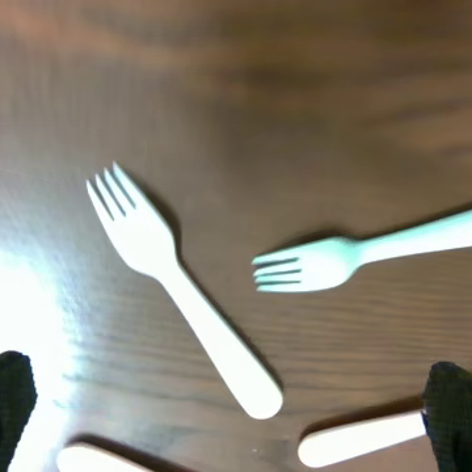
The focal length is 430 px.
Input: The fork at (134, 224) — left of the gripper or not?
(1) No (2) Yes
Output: 2
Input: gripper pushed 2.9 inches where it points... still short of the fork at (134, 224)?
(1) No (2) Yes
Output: 2
